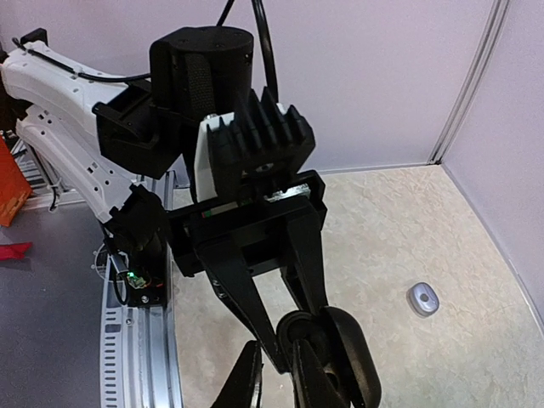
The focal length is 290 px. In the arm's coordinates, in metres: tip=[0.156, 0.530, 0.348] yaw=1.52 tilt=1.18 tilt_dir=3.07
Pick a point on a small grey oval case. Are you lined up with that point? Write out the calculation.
Small grey oval case: pixel (423, 301)
Where the gripper would land, going straight down: (263, 404)
Offset right in the picture ≈ 0.270 m
Offset up in the picture ≈ 0.143 m
Picture right, in the arm's axes = (cos(yaw), sin(yaw)) = (cos(1.52), sin(1.52)) = (0.051, 0.999)
Picture up, in the arm's axes = (-sin(yaw), cos(yaw)) = (-0.999, 0.051)
Move = offset right * picture right + offset up * picture up = 0.270 * (0.051, 0.999) + 0.143 * (-0.999, 0.051) = (-0.129, 0.277) m
Target = tip + move = (0.156, 0.530) + (-0.129, 0.277) = (0.027, 0.807) m
Length of the move = sqrt((-0.129)^2 + 0.277^2) = 0.306 m
Lined up (within 0.02 m)? 0.306 >= 0.02, so no
